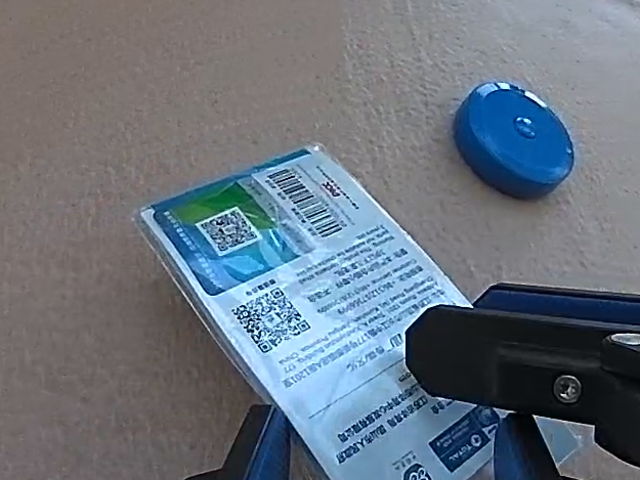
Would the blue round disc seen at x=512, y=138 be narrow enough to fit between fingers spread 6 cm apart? yes
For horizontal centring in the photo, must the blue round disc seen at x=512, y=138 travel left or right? left
